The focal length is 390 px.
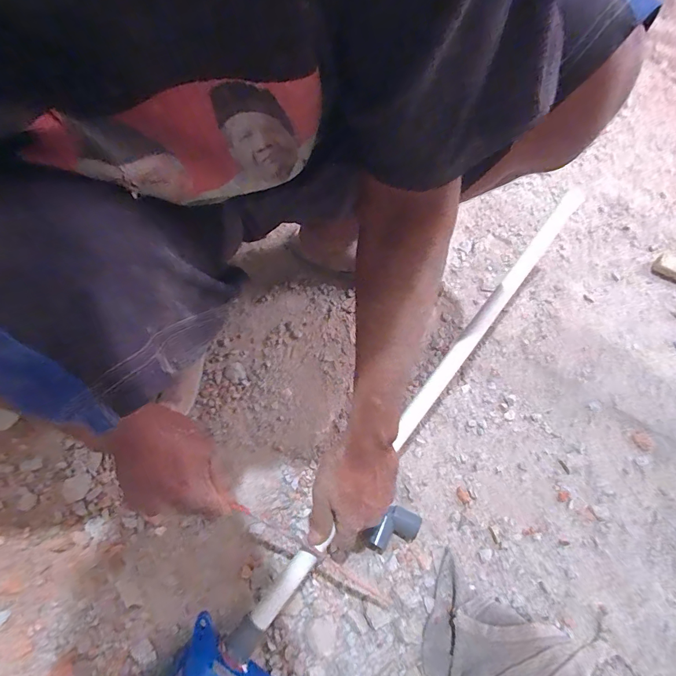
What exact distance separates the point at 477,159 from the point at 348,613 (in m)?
0.507

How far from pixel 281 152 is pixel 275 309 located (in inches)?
15.41

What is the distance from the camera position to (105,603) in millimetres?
445

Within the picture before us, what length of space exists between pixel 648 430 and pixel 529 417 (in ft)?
0.543

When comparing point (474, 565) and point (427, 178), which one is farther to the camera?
point (474, 565)

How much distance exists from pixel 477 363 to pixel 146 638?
21.87 inches

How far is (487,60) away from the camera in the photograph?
203mm

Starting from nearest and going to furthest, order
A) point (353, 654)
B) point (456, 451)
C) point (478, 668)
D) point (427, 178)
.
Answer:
point (427, 178) → point (478, 668) → point (353, 654) → point (456, 451)

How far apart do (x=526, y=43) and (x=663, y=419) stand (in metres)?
0.597

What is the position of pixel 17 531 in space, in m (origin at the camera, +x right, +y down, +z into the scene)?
(-0.392, 0.236, 0.480)

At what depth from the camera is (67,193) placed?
0.565 feet

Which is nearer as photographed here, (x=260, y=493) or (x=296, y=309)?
(x=260, y=493)

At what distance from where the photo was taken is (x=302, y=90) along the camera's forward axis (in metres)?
0.205

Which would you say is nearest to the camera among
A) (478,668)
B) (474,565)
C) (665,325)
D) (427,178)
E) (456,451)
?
(427,178)

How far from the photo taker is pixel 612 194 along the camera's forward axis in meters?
0.764

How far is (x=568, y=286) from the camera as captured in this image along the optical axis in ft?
2.193

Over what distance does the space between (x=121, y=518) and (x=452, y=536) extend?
0.424 meters

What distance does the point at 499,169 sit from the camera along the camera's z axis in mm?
319

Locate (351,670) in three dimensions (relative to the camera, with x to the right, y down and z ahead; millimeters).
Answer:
(15, 384, 452)

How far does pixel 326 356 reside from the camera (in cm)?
60.6

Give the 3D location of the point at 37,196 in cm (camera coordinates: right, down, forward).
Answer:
(-12.6, -6.0, 16.5)

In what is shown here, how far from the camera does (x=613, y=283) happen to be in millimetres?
679

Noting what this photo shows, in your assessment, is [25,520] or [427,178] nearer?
[427,178]
